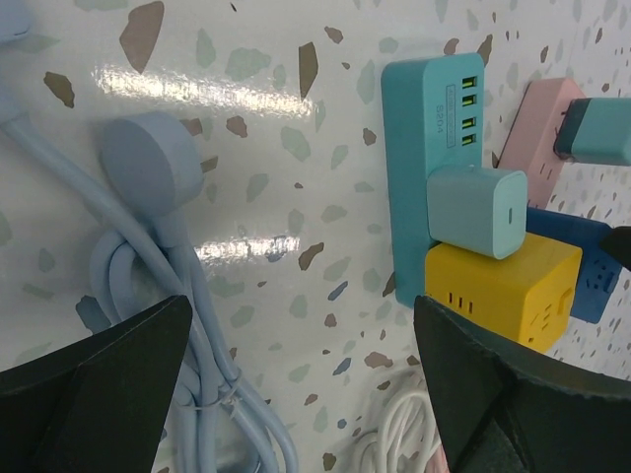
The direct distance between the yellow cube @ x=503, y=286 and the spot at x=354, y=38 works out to 145mm.
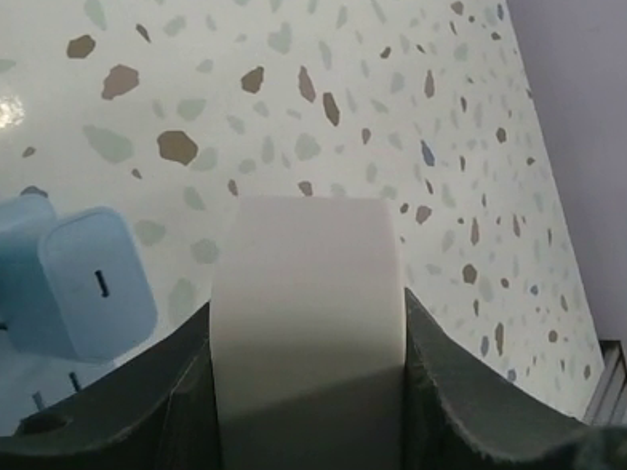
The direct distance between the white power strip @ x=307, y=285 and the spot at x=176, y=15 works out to 225mm.
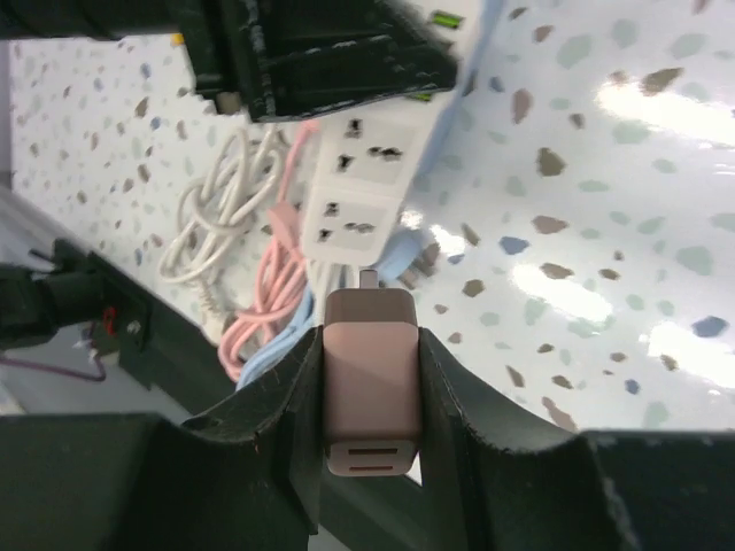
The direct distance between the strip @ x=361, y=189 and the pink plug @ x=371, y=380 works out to 134mm.
